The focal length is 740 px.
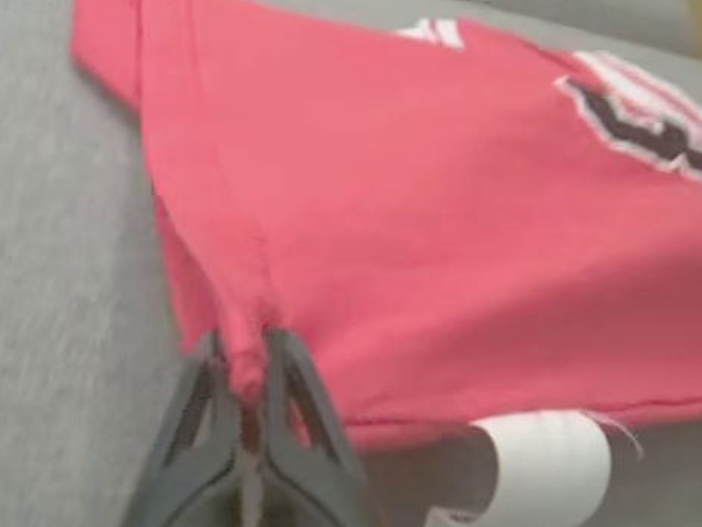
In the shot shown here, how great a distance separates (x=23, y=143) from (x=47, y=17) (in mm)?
75

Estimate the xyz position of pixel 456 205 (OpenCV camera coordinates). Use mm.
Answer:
(27, -16, 205)

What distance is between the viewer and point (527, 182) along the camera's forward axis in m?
0.222

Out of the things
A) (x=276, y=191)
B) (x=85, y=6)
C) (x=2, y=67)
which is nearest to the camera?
(x=276, y=191)

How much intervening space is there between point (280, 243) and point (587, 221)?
89 mm

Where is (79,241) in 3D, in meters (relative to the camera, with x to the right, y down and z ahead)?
(-0.069, -0.006, 0.181)

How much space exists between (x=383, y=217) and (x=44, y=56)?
125 mm

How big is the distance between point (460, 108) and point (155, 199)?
0.343 feet

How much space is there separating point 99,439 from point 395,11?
0.272 meters

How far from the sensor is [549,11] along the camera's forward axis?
0.607m

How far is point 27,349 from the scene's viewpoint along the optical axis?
0.510 feet

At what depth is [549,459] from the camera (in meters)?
0.130

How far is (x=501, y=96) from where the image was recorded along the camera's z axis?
0.807 feet

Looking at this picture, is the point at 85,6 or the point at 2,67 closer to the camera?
the point at 2,67

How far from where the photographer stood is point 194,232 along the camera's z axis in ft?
0.561

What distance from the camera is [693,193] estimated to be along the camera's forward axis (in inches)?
9.13

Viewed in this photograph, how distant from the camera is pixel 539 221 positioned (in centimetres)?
21.1

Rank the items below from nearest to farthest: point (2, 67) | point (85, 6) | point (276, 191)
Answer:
point (276, 191) < point (2, 67) < point (85, 6)

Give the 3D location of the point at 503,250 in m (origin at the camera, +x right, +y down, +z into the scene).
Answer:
(0.038, -0.003, 0.199)

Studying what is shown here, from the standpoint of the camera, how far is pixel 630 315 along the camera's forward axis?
0.639 feet

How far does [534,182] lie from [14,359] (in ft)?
0.493

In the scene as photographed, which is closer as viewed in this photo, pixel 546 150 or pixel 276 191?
pixel 276 191
